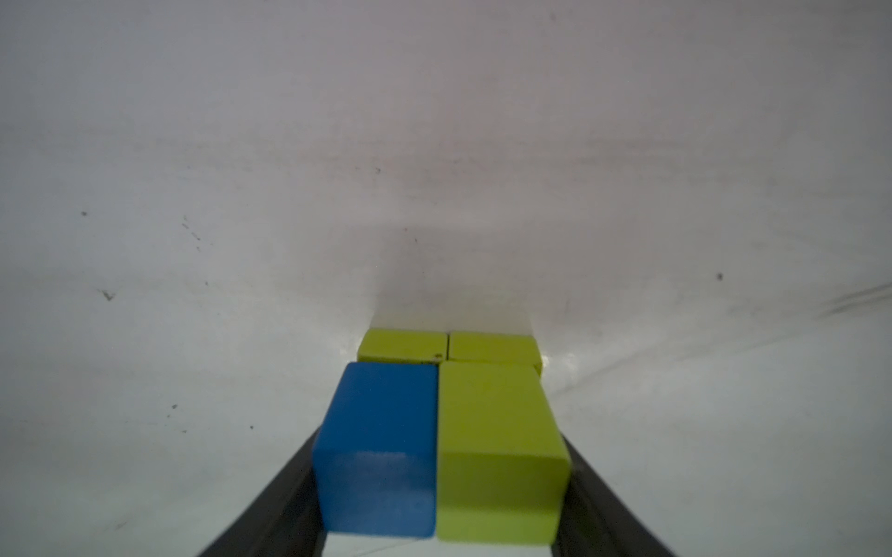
If pixel rows were numbered from the bottom of the photo upward, which of the lime-green cube at pixel (503, 457) or the green cube at pixel (472, 346) would sit on a higher-numbered row?
=> the green cube
Suppose a depth sensor's output is colored so far things are bright and near things are dark. Which of the lime-green cube at pixel (503, 457) or the green cube at pixel (472, 346) shows up darker?
=> the lime-green cube
Which is nearer to bumping into the top border of the picture: the green cube at pixel (472, 346) or the blue cube at pixel (376, 442)?
=> the green cube
